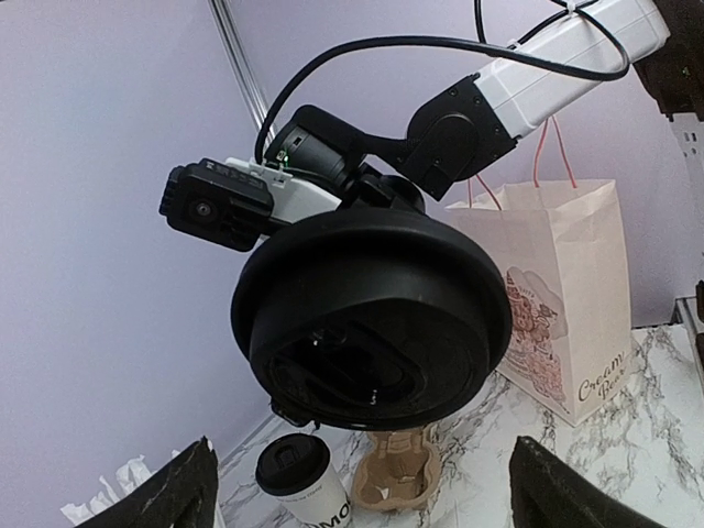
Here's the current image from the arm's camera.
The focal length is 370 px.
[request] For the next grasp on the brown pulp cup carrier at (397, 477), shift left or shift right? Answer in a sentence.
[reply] The brown pulp cup carrier at (397, 477) lies to the gripper's right.
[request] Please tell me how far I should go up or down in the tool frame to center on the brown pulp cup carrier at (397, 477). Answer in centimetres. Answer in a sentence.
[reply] The up/down move of the end effector in its own frame that lines it up with the brown pulp cup carrier at (397, 477) is 32.9 centimetres down.
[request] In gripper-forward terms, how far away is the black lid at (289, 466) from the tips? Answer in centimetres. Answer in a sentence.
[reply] For the fingertips to be even with the black lid at (289, 466), the arm must advance 16.5 centimetres.
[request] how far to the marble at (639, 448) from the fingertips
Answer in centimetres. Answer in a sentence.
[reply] Measured at the fingertips, my distance to the marble at (639, 448) is 40.0 centimetres.
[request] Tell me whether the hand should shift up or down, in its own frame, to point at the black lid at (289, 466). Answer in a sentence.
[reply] To aim directly at the black lid at (289, 466), the end effector must shift, in its own frame, down.
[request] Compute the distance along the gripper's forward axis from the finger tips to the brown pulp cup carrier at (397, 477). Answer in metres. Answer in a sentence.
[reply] Measured along the approach axis, the fingertips are short of the brown pulp cup carrier at (397, 477) by 0.214 metres.
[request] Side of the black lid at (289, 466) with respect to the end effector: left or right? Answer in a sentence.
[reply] Aligning the TCP with the black lid at (289, 466) requires a shift to the left.
